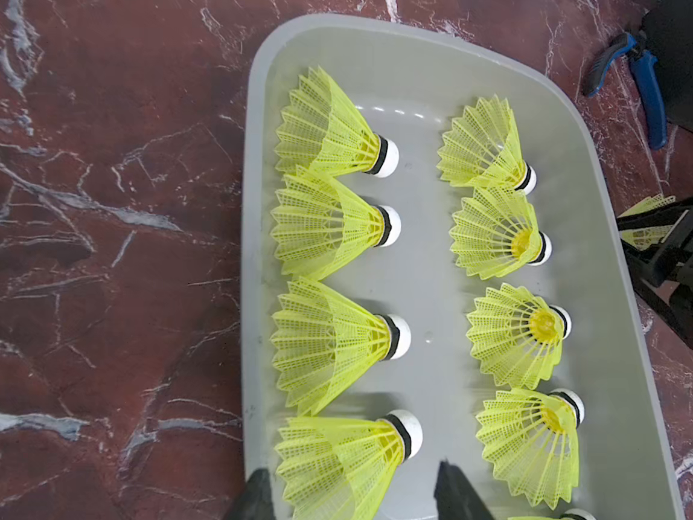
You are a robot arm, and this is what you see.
**Question:** If you compare how far the neon yellow-green plastic shuttlecock located at (x=527, y=434) and the shallow grey-beige plastic tray located at (x=406, y=72) are from the gripper's fingertips, which one is farther?
**Answer:** the shallow grey-beige plastic tray

**Question:** The neon yellow-green plastic shuttlecock located at (x=527, y=434) is the destination. Which way should the pinched shuttlecock located at (x=341, y=457) be pushed: left or right?
**Answer:** right

**Question:** The shallow grey-beige plastic tray located at (x=406, y=72) is the goal; which way does the pinched shuttlecock located at (x=341, y=457) move relative to the camera: farther or closer?
**Answer:** farther

